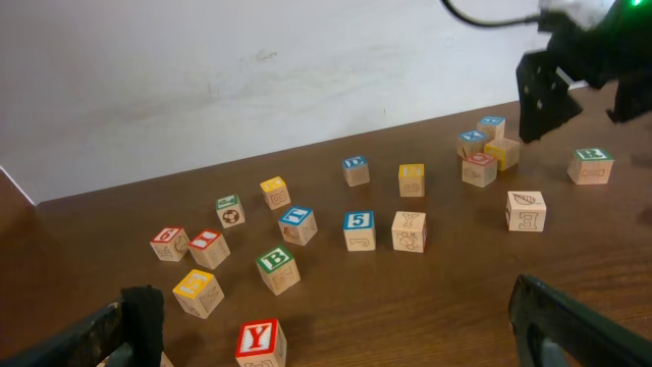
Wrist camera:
(1) If a plan requires the green block located at <277, 256> to be left of the gripper in the camera view, is that requirement met?
Options: no | yes
Solution: yes
(2) If the plain block located at <409, 225> were pushed toward the right edge of the photo, would it get horizontally farther from the green block located at <277, 256>?
Options: no | yes
Solution: yes
